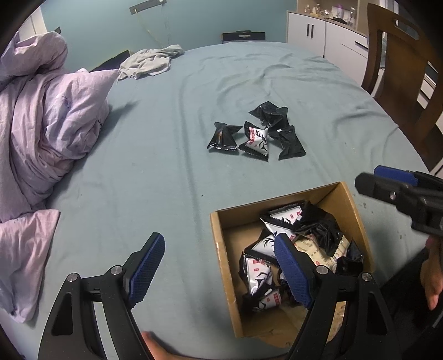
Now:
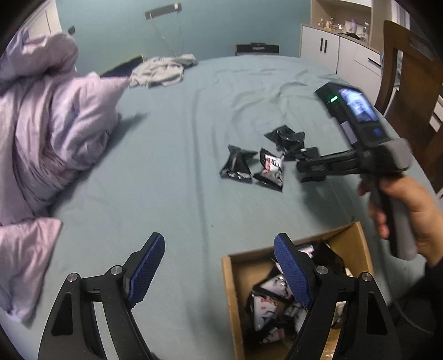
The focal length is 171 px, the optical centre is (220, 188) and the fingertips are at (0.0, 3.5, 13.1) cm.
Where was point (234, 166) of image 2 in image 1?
[220, 140]
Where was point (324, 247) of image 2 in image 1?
[313, 207]
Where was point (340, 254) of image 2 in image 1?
[331, 212]
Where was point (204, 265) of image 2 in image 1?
[197, 235]
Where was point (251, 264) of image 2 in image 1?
[242, 228]
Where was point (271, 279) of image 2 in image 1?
[262, 240]
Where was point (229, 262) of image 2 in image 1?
[217, 217]
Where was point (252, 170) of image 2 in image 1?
[237, 142]
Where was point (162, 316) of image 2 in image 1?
[159, 291]
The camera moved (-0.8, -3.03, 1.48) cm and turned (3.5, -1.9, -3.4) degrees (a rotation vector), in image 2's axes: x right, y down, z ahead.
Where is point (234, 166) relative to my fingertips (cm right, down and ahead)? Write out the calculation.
In image 1: (220, 140)
Lens distortion: too large to triangulate
Depth ~ 28.1 cm
Right of the camera = (x - centre x) * depth / focal length = (234 - 220) * 28.1 / 171 = 2.3 cm
Down from the camera = (y - centre y) * depth / focal length = (166 - 188) * 28.1 / 171 = -3.6 cm
Offset = (right, down, depth) - fingertips = (2.3, -3.6, 28.1) - (0.0, 3.5, 13.1) = (2.3, -7.1, 15.0) cm
Between the fingers? no
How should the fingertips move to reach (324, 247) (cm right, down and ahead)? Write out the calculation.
In image 1: (313, 207)
Lens distortion: too large to triangulate
Depth ~ 17.7 cm
Right of the camera ~ 13.1 cm
Down from the camera ~ 7.4 cm
Offset = (right, down, depth) - fingertips = (13.1, 7.4, 17.7) - (0.0, 3.5, 13.1) = (13.1, 3.9, 4.6) cm
Between the fingers? no
